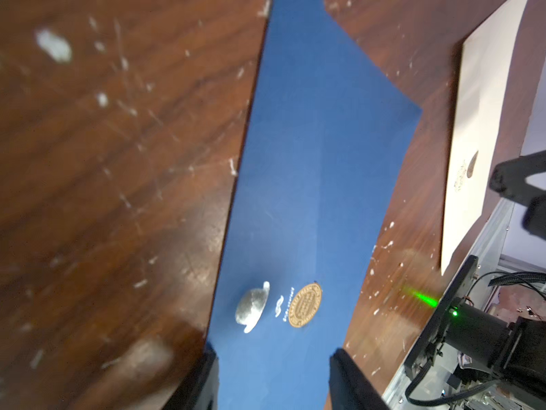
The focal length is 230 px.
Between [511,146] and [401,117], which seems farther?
[511,146]

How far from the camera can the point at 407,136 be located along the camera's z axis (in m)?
0.142

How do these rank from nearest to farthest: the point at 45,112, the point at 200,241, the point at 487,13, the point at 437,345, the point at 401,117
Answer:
the point at 45,112 < the point at 200,241 < the point at 401,117 < the point at 487,13 < the point at 437,345

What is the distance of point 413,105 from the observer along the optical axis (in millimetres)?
137

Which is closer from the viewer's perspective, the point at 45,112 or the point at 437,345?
the point at 45,112

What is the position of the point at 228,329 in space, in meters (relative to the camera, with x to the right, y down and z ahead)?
(-0.018, 0.048, 0.092)

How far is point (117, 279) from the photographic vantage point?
64mm

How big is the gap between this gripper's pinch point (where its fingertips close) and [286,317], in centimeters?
2.4

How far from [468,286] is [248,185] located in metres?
0.446

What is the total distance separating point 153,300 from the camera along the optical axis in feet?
0.233

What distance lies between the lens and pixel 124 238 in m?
0.063

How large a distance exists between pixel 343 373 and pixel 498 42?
0.250 meters

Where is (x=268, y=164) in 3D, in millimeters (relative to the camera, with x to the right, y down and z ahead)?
(-2, -13, 85)

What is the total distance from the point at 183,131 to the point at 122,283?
4.4cm

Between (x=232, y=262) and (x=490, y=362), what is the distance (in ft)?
1.297

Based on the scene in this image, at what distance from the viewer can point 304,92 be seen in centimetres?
8.7

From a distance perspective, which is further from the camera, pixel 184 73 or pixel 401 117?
pixel 401 117

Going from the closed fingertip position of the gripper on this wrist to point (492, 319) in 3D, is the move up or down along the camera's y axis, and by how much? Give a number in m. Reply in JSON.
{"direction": "down", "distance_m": 0.090}

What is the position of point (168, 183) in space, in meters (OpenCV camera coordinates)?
(-0.030, -0.006, 0.066)

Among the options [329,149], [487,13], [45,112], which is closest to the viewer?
[45,112]

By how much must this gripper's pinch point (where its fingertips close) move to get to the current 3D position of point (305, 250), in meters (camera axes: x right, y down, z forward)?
(0.016, -0.036, 0.018)

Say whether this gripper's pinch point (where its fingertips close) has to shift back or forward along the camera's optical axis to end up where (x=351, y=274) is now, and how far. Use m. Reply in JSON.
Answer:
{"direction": "forward", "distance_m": 0.053}

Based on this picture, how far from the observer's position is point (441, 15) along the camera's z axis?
0.426ft

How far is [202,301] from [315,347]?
0.301 ft

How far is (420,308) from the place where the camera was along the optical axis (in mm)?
265

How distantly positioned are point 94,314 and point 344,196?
108 millimetres

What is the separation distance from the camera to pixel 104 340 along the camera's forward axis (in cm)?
6.5
